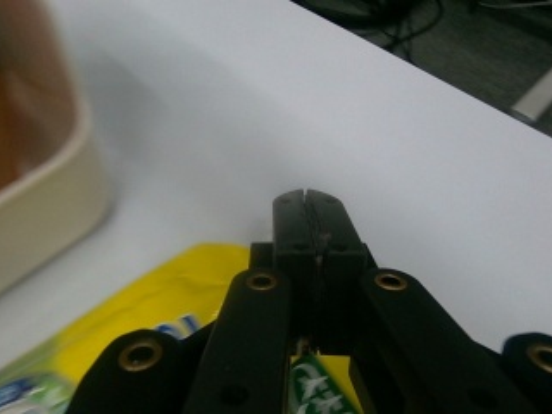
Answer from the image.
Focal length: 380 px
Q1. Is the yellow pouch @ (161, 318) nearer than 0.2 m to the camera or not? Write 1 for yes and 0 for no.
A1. 1

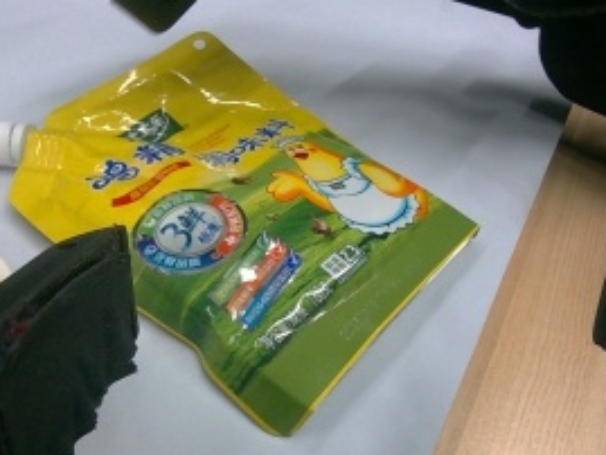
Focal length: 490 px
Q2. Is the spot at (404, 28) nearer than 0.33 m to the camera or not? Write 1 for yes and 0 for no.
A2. 0

